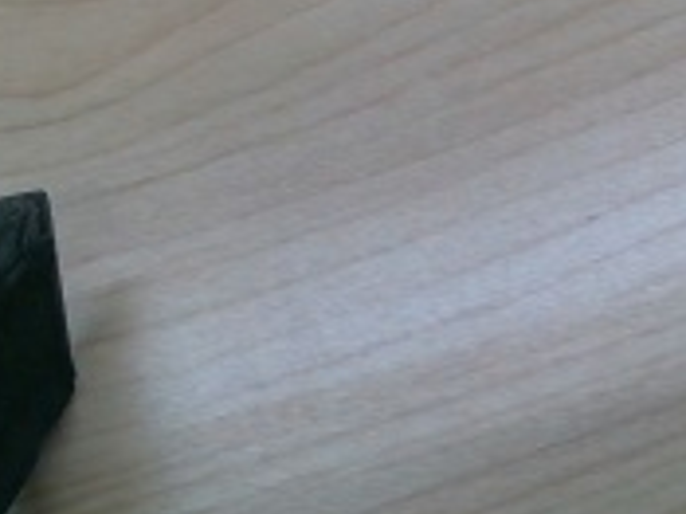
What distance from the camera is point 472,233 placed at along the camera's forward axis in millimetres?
103

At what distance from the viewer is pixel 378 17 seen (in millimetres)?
115

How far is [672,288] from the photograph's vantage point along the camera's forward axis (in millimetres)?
98

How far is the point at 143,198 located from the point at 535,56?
0.054 meters

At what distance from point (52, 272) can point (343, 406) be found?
0.034 meters

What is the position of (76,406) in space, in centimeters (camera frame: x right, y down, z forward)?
(-3.0, 1.7, 9.8)

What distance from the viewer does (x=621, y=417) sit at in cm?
9.4

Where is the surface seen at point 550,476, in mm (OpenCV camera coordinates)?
(23, 24, 92)

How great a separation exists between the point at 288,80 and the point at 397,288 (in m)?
0.032

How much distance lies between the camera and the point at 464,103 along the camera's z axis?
109 millimetres

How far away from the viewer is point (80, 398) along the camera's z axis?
0.098 metres

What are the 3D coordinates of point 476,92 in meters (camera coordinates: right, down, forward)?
(0.018, -0.022, 0.110)

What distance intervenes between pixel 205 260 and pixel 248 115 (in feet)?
0.067

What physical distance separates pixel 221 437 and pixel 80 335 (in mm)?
21

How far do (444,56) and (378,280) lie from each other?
3.3 centimetres

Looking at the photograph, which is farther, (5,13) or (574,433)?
(5,13)

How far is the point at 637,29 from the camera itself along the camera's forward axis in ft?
0.366

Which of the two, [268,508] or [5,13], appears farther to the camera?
[5,13]

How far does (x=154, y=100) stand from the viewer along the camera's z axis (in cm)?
11.2

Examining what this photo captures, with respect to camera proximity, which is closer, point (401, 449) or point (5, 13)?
point (401, 449)

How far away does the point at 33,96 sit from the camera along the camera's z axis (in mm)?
113
